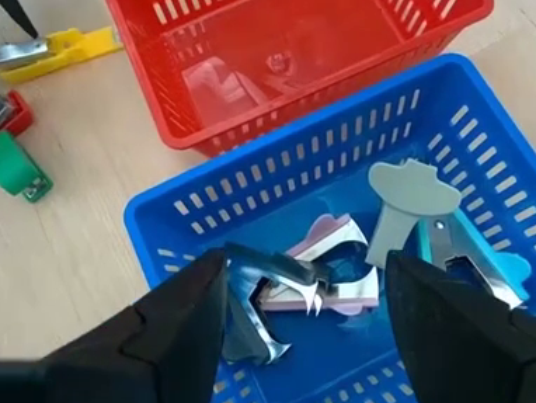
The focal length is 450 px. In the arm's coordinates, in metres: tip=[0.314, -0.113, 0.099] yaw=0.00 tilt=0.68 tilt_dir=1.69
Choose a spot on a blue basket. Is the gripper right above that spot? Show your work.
Blue basket: pixel (330, 398)
Spot straight below the gripper: (310, 299)
Offset right in the image ≈ 0.007 m
Offset up in the image ≈ -0.040 m
Image right, in the arm's axes = (cos(yaw), sin(yaw)) = (cos(0.00), sin(0.00)) = (1.000, 0.000)
Image up, in the arm's axes = (-sin(yaw), cos(yaw)) = (0.000, 1.000)
Move = offset right × image right + offset up × image up = 0.007 × (1.000, 0.000) + (-0.040) × (0.000, 1.000) = (0.007, -0.040) m
Target = tip + move = (0.314, -0.113) + (0.007, -0.040) = (0.321, -0.153) m
Distance to move = √(0.007² + (-0.040)²) = 0.041 m
Lined up (within 0.02 m)? 0.041 ≥ 0.02, so no
